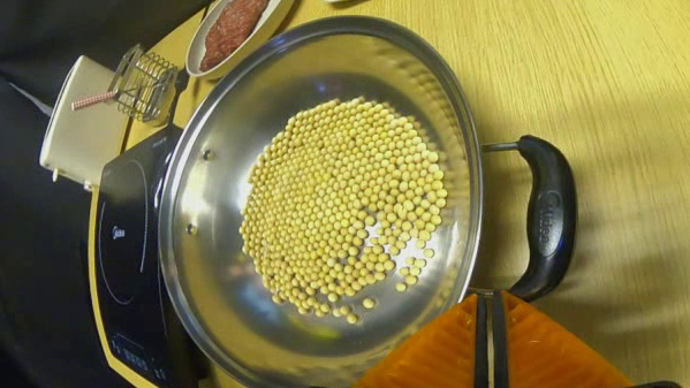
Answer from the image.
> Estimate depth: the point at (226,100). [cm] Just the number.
32.8
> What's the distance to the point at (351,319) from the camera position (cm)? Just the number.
25.0
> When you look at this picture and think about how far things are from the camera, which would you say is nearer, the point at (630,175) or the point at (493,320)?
point at (493,320)
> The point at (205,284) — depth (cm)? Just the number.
30.7
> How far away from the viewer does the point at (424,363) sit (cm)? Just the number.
10.0
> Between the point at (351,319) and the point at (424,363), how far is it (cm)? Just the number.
15.7
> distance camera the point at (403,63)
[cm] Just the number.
22.8
